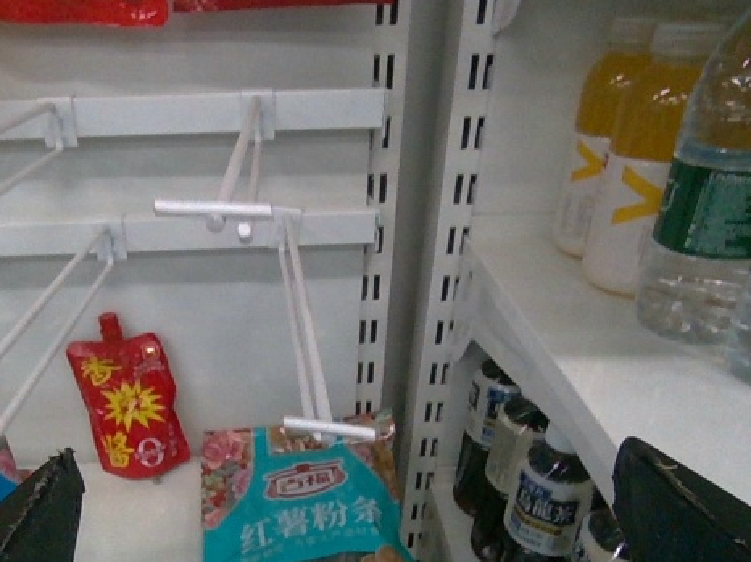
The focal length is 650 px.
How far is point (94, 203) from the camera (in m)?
0.54
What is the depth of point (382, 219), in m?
0.59
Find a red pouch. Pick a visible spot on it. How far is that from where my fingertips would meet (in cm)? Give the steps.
Where the fingertips would meet: pixel (341, 481), depth ~ 10.0 cm
Red pouch: pixel (126, 380), depth ~ 62.7 cm
Forward = object depth - fingertip depth = 62.7 - 10.0 = 52.7 cm
Right of the fingertips ~ -16.2 cm
Down from the fingertips ~ 2.2 cm
Total distance = sqrt(forward**2 + right**2 + down**2) = sqrt(52.7**2 + (-16.2)**2 + 2.2**2) = 55.2 cm
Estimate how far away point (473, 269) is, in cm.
57.3
